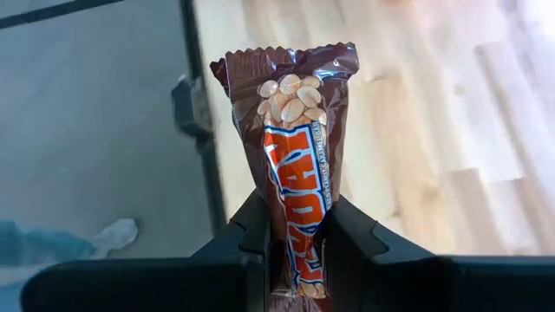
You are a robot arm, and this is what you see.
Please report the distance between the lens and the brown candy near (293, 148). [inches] About 2.9 inches.
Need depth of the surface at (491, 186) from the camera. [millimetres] About 294 millimetres.
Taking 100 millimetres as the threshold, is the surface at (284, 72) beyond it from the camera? no
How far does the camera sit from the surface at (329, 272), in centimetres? It's roughly 8.5 centimetres from the lens.
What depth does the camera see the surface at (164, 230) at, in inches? I'd estimate 12.8 inches.
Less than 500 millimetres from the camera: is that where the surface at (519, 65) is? yes
